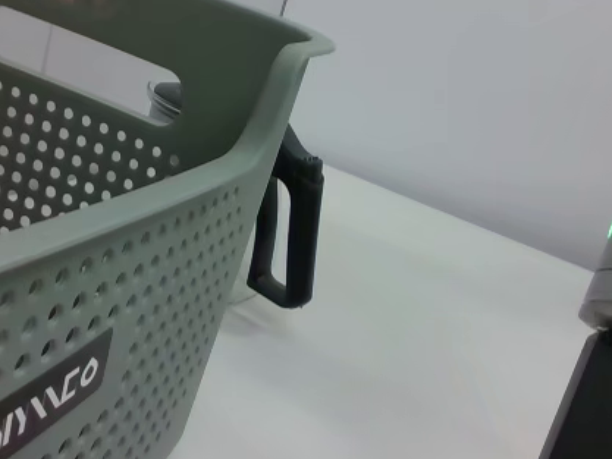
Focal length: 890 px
Report the depth value at point [570, 283]. In inches, please. Answer in JSON.
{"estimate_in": 32.6}
Depth to point [322, 126], please. In inches, please. Answer in JSON.
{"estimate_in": 38.5}
How far back from the lens is point [316, 150]? In inches, please. Answer in JSON.
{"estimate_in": 39.0}
Under 30 inches from the camera, point [235, 210]? Answer in JSON.
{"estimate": true}
camera to point [473, 75] distance pls
In inches, please. Answer in JSON.
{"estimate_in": 35.8}
How far does point [502, 81] lie from the point of view of this shot? In inches, please. Answer in JSON.
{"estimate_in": 35.4}
Give the depth of point [394, 368] relative to the camera. In inches, please. Answer in JSON.
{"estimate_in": 21.9}
